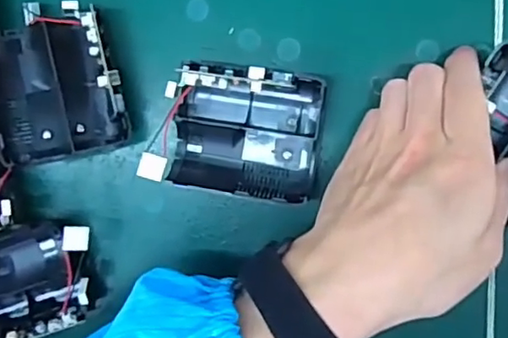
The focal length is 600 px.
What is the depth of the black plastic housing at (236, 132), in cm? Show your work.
Opposite edges: (172, 121), (320, 138)
Actual span ≈ 8.0 cm
Apparent span = √((320 - 172)² + (138 - 121)²) = 149 px
Distance from the camera = focal length × actual span / apparent span = 600 × 8.0 / 149 = 32.2 cm
